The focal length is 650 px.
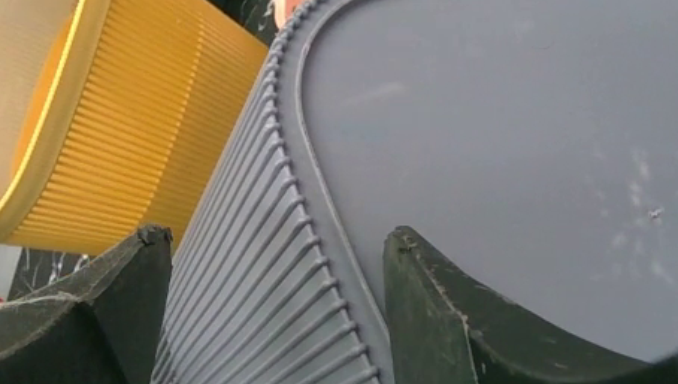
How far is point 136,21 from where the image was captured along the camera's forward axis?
41.5 centimetres

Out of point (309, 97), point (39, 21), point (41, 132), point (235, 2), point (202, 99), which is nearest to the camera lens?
point (309, 97)

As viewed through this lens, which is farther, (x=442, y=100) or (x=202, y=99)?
(x=202, y=99)

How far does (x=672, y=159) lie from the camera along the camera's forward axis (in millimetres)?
187

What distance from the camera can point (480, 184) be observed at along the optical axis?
17.1cm

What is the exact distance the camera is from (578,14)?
0.200 meters

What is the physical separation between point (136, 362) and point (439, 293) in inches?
2.18

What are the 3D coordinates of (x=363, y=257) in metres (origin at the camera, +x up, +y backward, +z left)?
(-0.016, -0.158, -0.006)

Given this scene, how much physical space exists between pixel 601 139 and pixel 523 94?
0.025 meters

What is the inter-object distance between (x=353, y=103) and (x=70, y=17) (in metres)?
0.504

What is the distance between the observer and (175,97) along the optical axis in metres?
0.454

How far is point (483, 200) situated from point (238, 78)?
1.200ft

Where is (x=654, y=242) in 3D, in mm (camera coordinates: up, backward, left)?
(-13, -175, -83)

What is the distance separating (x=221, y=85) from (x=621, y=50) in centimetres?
34.3

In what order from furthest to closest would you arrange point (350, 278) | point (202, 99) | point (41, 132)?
point (202, 99)
point (41, 132)
point (350, 278)

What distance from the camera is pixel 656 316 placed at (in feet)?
0.548

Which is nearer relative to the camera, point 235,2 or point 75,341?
point 75,341

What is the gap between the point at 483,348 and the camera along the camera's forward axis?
0.078 m

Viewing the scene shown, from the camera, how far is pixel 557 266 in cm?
16.6

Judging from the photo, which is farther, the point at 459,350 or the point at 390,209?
the point at 390,209

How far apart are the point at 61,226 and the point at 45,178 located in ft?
0.153

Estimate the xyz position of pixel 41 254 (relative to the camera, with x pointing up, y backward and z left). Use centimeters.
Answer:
(-8.7, -88.4, 41.5)

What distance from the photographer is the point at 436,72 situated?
18.2 cm
